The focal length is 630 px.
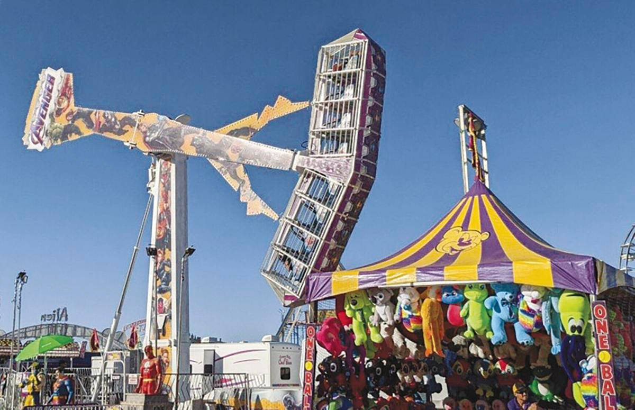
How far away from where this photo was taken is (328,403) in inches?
533

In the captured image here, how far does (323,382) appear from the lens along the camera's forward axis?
13609mm

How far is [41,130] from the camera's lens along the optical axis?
27.9 metres

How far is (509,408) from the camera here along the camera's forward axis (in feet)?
46.2

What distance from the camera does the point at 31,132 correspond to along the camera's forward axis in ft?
92.6

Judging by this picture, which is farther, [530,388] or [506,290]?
[530,388]

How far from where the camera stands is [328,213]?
21172 mm

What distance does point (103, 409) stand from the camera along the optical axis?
1619 cm

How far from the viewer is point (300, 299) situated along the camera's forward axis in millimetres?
21438

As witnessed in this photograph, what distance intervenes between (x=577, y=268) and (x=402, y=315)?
365 centimetres

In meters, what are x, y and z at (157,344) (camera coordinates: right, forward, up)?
(-6.28, 24.81, -5.48)

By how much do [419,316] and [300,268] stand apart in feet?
31.2

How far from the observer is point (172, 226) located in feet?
83.7

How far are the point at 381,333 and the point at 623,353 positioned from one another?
4.51 meters

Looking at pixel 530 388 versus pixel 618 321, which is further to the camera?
pixel 530 388

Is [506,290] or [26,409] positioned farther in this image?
[26,409]

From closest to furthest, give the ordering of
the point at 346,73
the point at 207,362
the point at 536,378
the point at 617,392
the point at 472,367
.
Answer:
the point at 617,392
the point at 536,378
the point at 472,367
the point at 346,73
the point at 207,362

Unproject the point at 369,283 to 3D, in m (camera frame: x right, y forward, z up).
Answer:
(1.04, 12.77, -1.60)

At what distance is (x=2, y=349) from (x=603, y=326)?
52.5 metres

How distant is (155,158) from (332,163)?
890cm

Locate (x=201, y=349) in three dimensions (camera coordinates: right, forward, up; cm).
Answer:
(-538, 2919, -671)

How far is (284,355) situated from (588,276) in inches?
741

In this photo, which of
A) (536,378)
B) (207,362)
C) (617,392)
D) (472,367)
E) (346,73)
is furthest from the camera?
(207,362)
